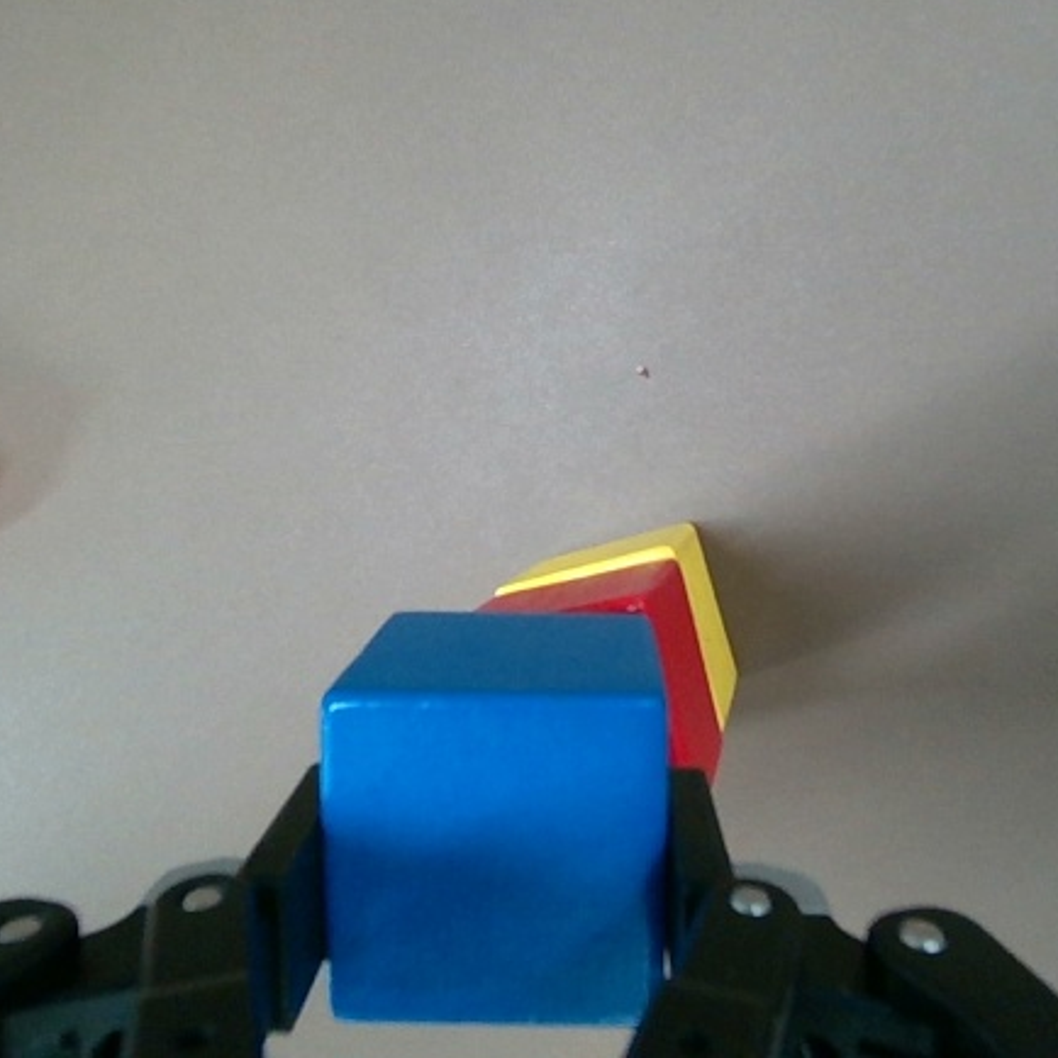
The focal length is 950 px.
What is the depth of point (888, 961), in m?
0.10
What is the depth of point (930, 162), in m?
0.26
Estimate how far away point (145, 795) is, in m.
0.33
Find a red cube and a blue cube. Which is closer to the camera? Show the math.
Red cube: pixel (688, 674), depth ≈ 21.5 cm
Blue cube: pixel (498, 815), depth ≈ 13.2 cm
Comparison: 13.2 < 21.5
Closer: blue cube
